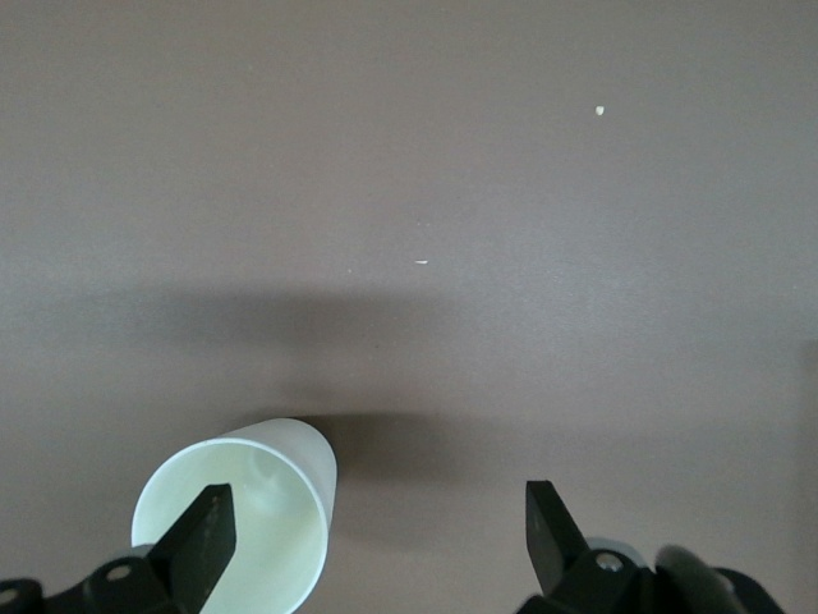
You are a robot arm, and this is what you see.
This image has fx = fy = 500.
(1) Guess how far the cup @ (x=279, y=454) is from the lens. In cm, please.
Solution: I'd say 19.2 centimeters.
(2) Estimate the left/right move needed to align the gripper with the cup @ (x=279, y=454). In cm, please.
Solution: 4.1 centimeters to the left or so.
